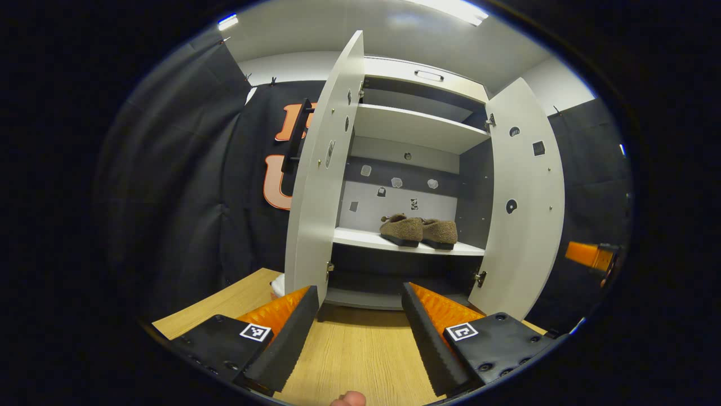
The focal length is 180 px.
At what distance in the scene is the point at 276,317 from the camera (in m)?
0.083

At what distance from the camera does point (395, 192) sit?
0.635 metres

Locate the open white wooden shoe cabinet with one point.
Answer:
[413,127]

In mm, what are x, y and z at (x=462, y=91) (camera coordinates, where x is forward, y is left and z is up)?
(377, -318, 401)

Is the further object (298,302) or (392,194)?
(392,194)

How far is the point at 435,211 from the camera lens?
641 millimetres

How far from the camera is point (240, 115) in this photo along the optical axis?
0.754 metres

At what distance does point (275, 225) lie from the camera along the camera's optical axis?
80.0 centimetres

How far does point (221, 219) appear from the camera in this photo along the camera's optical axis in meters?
0.711

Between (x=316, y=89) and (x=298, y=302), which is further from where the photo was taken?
(x=316, y=89)

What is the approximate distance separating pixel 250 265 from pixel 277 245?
0.269m

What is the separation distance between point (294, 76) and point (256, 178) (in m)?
0.867

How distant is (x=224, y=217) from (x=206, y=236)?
0.151 m

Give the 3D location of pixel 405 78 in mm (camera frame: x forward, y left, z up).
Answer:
(380, -131, 414)

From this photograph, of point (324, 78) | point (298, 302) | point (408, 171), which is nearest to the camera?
point (298, 302)

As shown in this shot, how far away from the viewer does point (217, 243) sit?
0.681 meters

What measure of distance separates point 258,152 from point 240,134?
0.613 feet

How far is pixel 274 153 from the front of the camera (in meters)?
0.804
